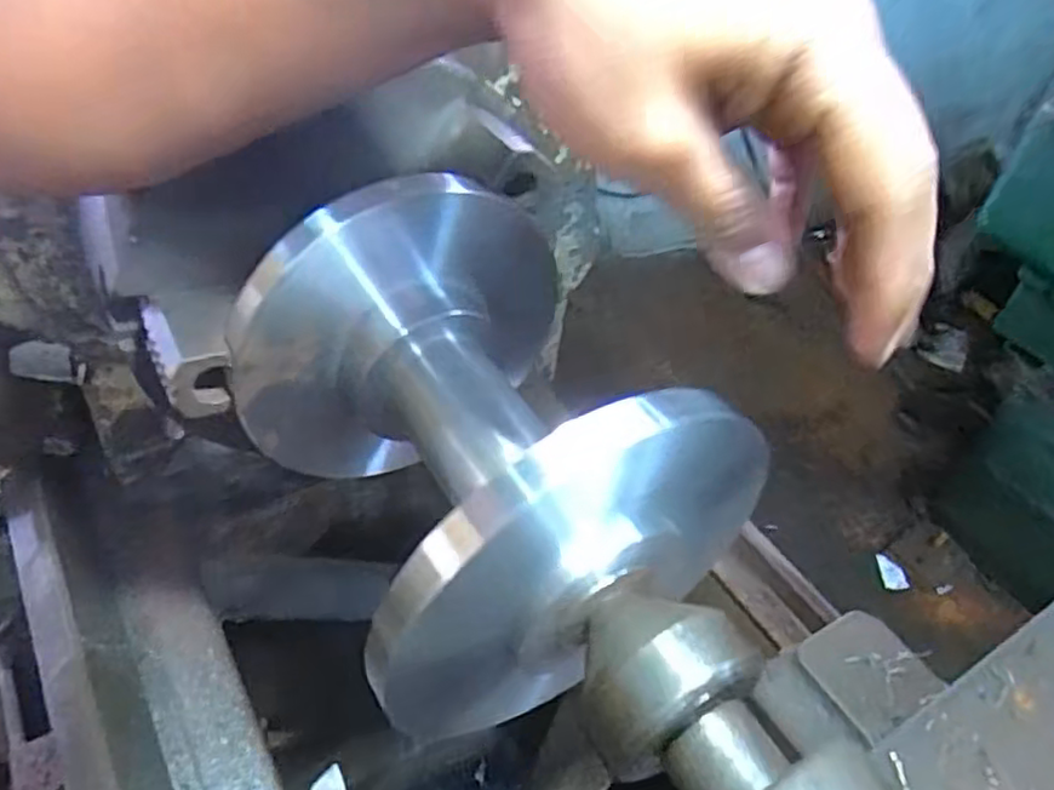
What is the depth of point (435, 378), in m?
0.240
